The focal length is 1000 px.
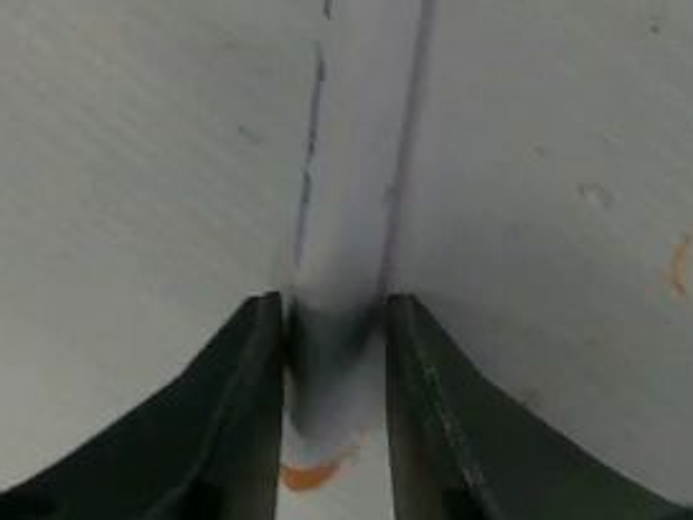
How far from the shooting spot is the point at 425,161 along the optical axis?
0.14 meters

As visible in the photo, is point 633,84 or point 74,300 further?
point 74,300

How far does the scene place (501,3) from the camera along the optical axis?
12.6 cm

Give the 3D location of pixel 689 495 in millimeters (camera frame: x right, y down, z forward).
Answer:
(52, 35, 155)

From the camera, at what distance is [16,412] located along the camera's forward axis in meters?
0.18

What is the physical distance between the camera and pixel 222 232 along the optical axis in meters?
0.15

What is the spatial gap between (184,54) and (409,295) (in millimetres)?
47

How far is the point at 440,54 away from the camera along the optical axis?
132 mm

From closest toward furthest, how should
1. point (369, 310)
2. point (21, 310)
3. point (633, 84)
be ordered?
point (633, 84) < point (369, 310) < point (21, 310)

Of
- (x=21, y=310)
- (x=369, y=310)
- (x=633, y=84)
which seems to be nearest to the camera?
(x=633, y=84)

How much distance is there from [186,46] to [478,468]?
3.08 inches

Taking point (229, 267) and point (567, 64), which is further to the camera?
point (229, 267)

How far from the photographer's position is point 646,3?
122mm

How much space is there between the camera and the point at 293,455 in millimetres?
168

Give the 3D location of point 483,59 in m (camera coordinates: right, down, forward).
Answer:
(0.018, -0.027, 0.131)

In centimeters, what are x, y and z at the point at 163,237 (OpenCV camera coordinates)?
(-2.9, -0.4, 15.8)

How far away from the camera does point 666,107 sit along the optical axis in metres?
0.13

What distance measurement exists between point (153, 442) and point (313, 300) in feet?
0.18

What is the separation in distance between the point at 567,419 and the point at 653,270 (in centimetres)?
2.9

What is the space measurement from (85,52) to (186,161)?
0.02m

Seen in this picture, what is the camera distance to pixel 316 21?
13.4cm

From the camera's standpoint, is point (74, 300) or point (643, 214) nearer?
point (643, 214)

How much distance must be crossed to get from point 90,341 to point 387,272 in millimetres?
55
